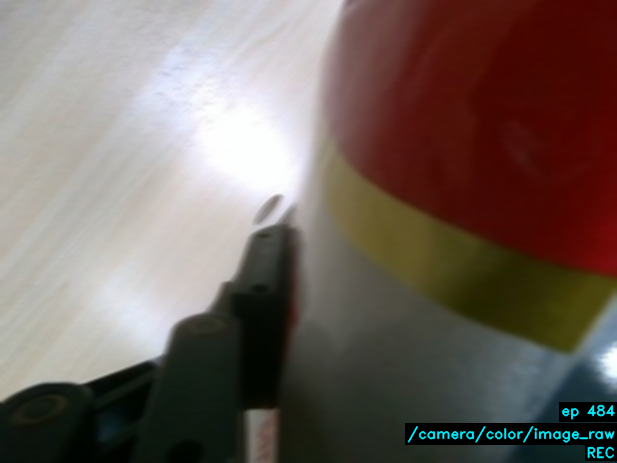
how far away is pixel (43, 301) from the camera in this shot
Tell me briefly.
Looking through the camera, pixel (43, 301) is about 28.7 cm away.
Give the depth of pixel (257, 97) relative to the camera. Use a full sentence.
The distance from the camera to pixel (257, 97) comes out to 32.2 cm.
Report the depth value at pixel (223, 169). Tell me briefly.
Measured from the camera, pixel (223, 169) is 36.3 cm away.
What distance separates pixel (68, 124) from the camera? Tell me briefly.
Pixel (68, 124) has a depth from the camera of 19.9 cm.
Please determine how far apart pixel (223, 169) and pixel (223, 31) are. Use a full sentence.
In the real scene, pixel (223, 169) and pixel (223, 31) are separated by 14.1 cm, point to point.
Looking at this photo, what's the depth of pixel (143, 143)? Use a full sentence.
The estimated depth of pixel (143, 143) from the camera is 25.4 cm.
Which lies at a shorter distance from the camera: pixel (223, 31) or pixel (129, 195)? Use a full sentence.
For pixel (223, 31) versus pixel (129, 195), closer to the camera is pixel (223, 31).
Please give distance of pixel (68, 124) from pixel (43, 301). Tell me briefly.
The straight-line distance between pixel (68, 124) and pixel (43, 301) is 15.0 cm.
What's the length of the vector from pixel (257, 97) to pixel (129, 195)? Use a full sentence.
The vector from pixel (257, 97) to pixel (129, 195) has a length of 12.0 cm.
